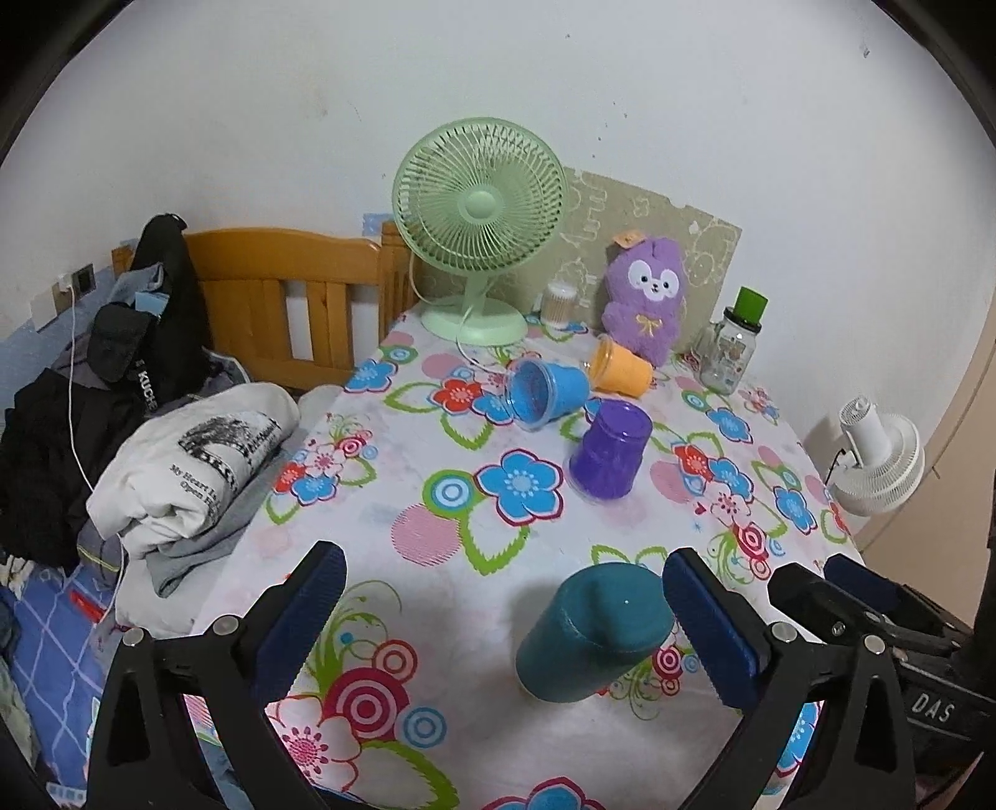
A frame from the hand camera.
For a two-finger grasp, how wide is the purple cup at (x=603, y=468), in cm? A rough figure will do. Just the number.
6
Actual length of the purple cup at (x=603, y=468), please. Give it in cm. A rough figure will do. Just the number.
10
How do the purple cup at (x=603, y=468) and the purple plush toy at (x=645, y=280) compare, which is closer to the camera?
purple cup
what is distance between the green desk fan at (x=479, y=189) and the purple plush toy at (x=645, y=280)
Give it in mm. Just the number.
319
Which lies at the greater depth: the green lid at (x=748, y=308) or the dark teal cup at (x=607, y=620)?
green lid
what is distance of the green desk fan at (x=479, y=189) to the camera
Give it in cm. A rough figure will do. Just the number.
38
